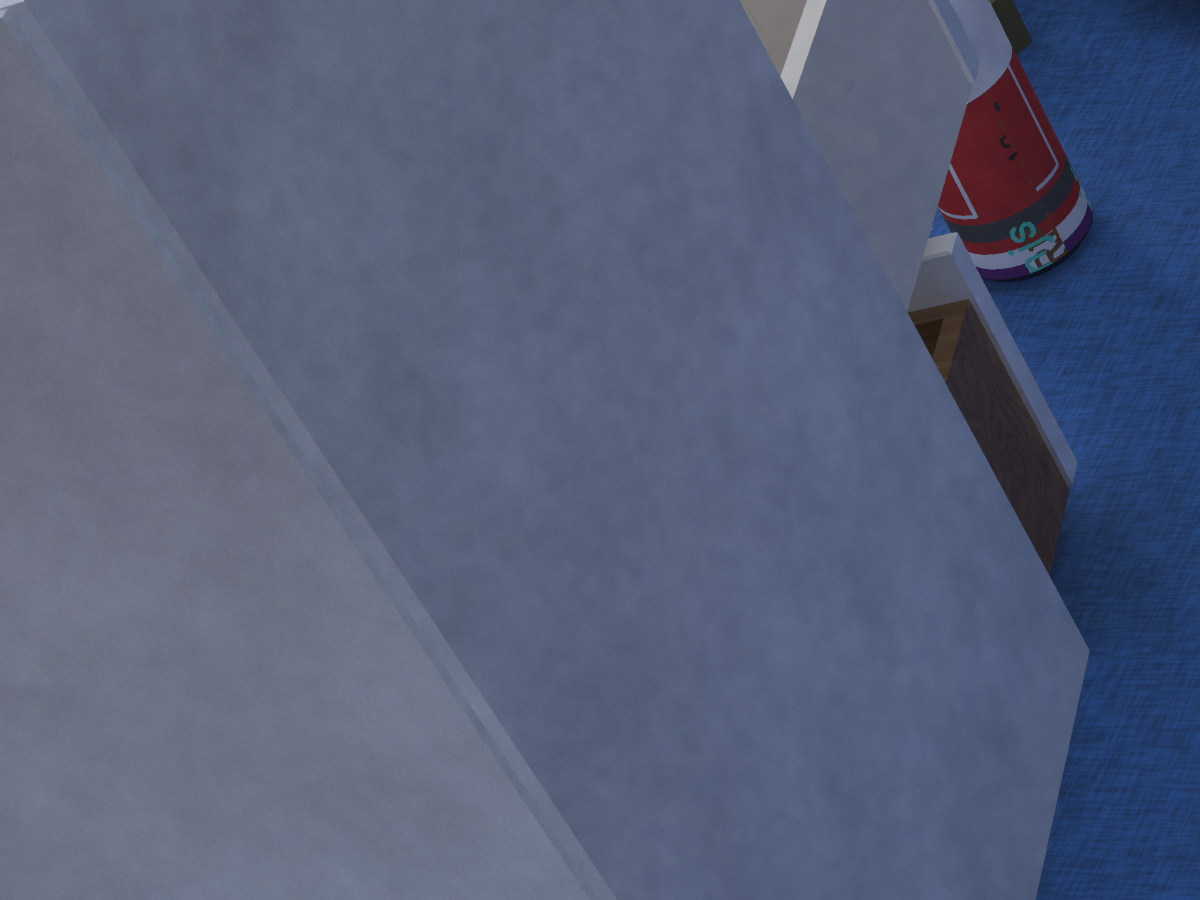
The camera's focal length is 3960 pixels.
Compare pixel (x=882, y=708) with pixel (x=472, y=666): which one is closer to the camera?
pixel (x=472, y=666)
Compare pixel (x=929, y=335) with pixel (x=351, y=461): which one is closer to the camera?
pixel (x=351, y=461)
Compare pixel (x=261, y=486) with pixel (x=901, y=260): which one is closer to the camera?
pixel (x=261, y=486)
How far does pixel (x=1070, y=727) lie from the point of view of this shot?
132.5 cm
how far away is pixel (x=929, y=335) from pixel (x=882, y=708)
20.8 cm
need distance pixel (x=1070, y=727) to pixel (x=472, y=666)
38.7 cm
